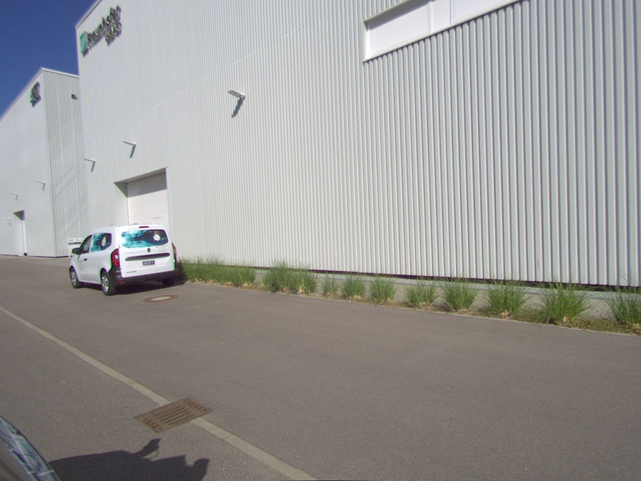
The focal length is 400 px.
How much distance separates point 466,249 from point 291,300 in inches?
156

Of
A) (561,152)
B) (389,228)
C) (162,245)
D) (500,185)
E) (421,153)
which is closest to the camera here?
(561,152)

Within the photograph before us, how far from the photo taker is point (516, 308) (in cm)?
579

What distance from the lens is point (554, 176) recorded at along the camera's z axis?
7425mm

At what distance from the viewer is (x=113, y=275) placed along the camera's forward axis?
1022 centimetres

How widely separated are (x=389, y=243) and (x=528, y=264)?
3290 millimetres

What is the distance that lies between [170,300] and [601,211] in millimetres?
9153

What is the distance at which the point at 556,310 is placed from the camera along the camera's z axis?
544 cm

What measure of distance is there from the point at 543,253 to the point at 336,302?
4.10 m

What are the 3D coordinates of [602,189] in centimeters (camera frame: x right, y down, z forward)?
(501, -88, 695)

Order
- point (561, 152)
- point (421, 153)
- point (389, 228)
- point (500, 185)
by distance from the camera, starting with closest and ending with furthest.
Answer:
1. point (561, 152)
2. point (500, 185)
3. point (421, 153)
4. point (389, 228)

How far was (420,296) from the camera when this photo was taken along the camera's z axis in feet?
22.4

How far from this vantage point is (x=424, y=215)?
938 centimetres

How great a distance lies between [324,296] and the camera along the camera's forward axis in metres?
8.68

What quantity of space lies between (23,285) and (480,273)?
52.2 ft

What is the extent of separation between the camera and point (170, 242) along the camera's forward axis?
11307 mm

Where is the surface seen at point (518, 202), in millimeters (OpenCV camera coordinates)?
(3985, -748, 7927)

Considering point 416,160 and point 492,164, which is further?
point 416,160

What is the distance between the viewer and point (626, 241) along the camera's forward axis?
6.75 metres

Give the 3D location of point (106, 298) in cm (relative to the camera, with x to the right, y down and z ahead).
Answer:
(-552, 147, 1051)

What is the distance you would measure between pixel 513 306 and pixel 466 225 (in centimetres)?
312

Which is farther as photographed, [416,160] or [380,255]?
[380,255]

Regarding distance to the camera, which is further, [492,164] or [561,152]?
[492,164]
